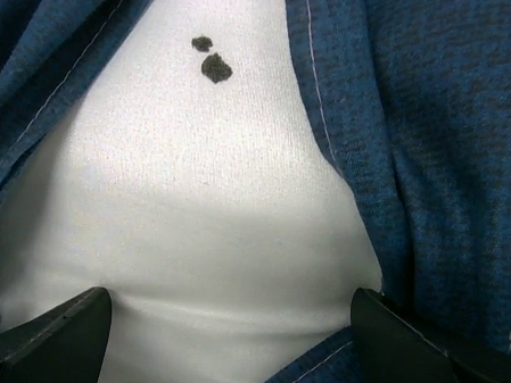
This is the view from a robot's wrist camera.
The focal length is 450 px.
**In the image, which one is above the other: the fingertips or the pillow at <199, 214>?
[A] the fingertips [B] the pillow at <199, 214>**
B

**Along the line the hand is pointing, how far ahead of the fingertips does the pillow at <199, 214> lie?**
1.3 centimeters

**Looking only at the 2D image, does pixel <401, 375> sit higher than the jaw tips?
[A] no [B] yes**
A

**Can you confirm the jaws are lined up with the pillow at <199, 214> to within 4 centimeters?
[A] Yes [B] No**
A

